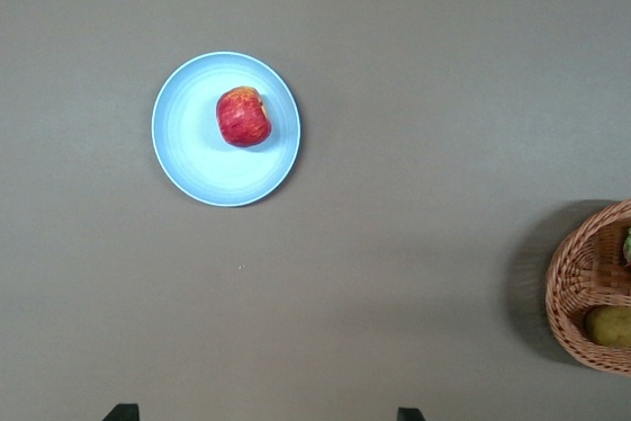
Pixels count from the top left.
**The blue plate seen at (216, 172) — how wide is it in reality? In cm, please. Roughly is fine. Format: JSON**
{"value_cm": 20}

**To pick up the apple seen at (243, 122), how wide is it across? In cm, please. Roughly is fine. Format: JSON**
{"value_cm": 6}

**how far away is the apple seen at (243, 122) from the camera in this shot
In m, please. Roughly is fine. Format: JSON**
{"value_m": 0.52}

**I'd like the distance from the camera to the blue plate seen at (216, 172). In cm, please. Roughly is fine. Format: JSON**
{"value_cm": 61}

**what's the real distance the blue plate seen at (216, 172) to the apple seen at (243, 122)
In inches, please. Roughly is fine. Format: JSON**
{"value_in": 4}

